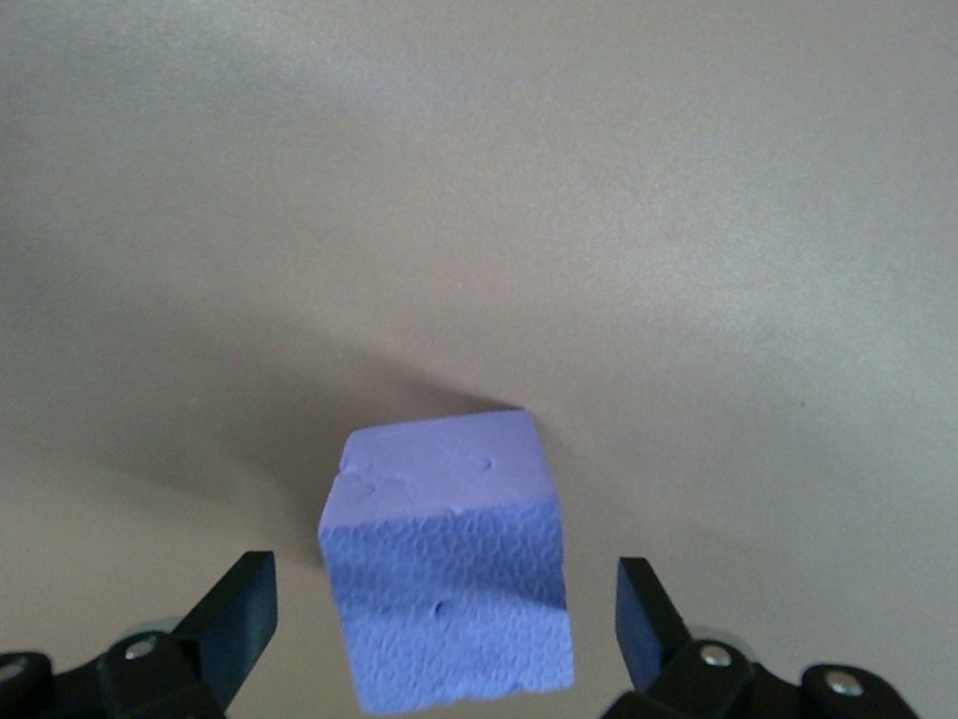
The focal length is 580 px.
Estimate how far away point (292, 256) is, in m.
0.173
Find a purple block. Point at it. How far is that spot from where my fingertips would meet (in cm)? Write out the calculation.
Where the fingertips would meet: at (447, 585), depth ≈ 16.4 cm
Purple block: at (440, 531), depth ≈ 13.5 cm
Ahead = object depth - fingertip depth = 13.5 - 16.4 = -2.9 cm
Right of the fingertips ≈ 0.0 cm
Down from the fingertips ≈ -2.4 cm
Straight-line distance = √(ahead² + right² + down²) = √((-2.9)² + 0.0² + (-2.4)²) = 3.8 cm
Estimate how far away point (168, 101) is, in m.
0.159
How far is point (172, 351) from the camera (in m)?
0.179
